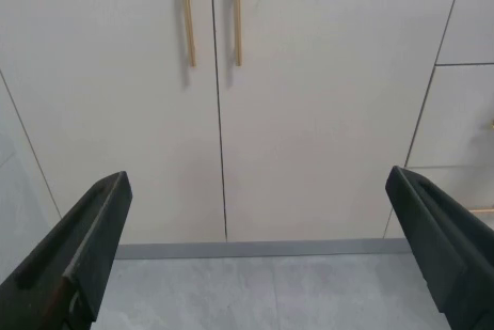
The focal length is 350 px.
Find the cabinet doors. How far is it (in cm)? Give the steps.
Position in the image: (213, 107)
Opposite edges: (24, 124), (218, 113)
Span in pixels = sqrt((218 - 24)^2 + (124 - 113)^2) = 194 px
True span: about 39.9 cm
Depth = focal length * true span / span in pixels = 350 * 39.9 / 194 = 72.0 cm
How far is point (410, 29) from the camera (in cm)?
60.6
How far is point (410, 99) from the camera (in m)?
0.684
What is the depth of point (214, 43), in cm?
61.9
